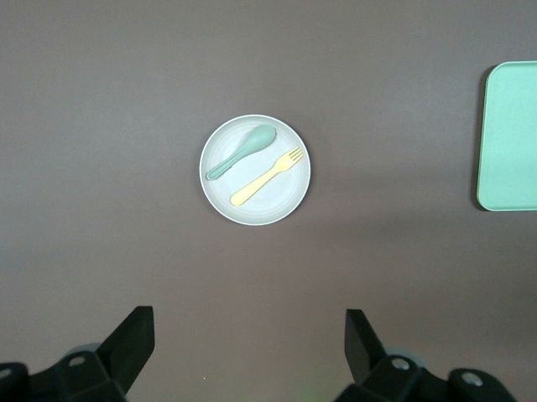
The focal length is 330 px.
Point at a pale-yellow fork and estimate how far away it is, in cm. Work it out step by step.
Position in the image: (267, 177)
Edges: (232, 202), (301, 150)
Size in the image = sqrt((301 - 232)^2 + (202 - 150)^2) = 86 px
Physical size ≈ 15.8 cm
Distance from the camera = focal length * physical size / size in the image = 330 * 15.8 / 86 = 60.6 cm
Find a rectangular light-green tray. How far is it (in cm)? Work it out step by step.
Position in the image: (512, 139)
Edges: (506, 62), (506, 211)
Size in the image = 211 - 62 = 149 px
Physical size ≈ 26.9 cm
Distance from the camera = focal length * physical size / size in the image = 330 * 26.9 / 149 = 59.6 cm
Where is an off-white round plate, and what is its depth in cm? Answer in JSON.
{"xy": [286, 197], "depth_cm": 60.5}
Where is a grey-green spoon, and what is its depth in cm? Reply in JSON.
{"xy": [244, 150], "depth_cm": 58.7}
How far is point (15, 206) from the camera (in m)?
0.612
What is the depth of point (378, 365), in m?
0.110
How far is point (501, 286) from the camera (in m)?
0.639
